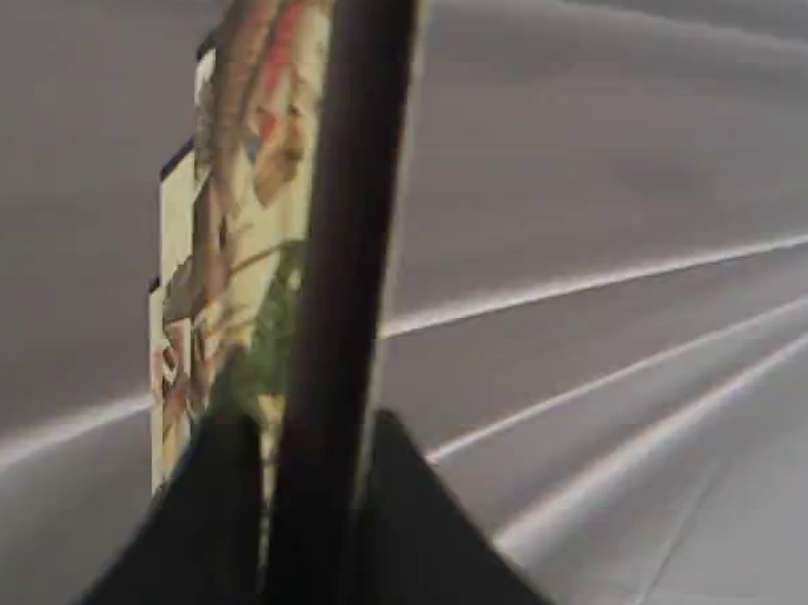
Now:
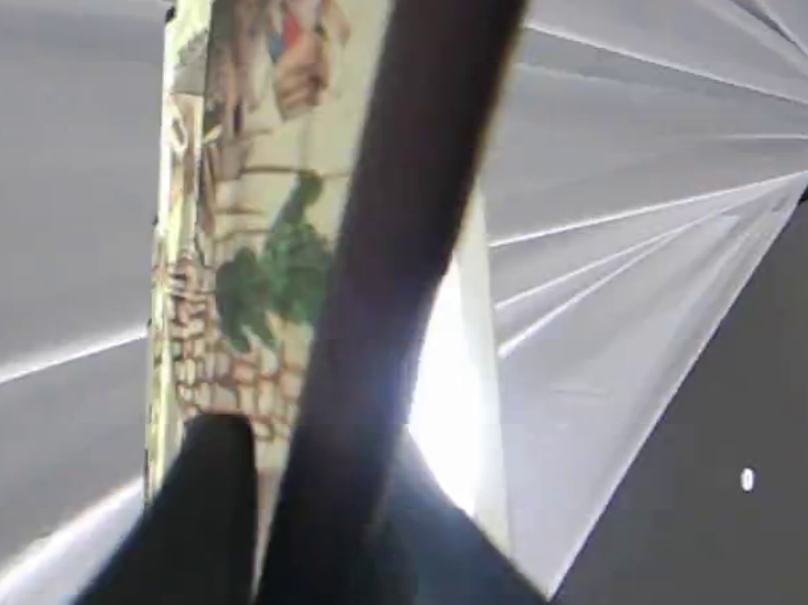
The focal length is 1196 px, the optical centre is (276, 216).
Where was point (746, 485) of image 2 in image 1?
out of view
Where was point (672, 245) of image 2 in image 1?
out of view
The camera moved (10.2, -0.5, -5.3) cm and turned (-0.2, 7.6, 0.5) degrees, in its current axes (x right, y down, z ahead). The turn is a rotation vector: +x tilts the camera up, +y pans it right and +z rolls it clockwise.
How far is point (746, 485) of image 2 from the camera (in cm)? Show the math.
Match in image 1: out of view, so can't triangulate
Depth by eye ≈ 367.4 cm
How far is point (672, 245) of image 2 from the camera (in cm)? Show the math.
Match in image 1: out of view, so can't triangulate
Depth by eye ≈ 154.5 cm
